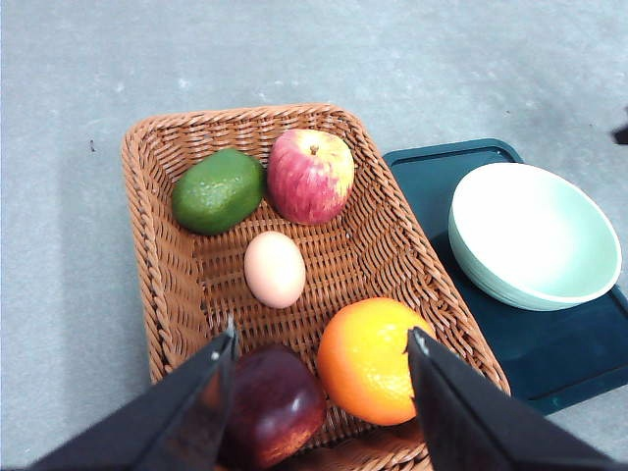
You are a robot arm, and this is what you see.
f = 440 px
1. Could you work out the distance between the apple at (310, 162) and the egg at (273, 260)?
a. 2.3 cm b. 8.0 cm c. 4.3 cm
b.
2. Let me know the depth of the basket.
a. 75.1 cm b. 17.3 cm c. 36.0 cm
c.
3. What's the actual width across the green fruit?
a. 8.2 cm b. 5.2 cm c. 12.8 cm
b.
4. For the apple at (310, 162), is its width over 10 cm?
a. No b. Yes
a.
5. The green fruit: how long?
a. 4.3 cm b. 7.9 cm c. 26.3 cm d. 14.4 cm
b.
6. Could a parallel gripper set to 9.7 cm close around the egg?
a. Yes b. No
a.
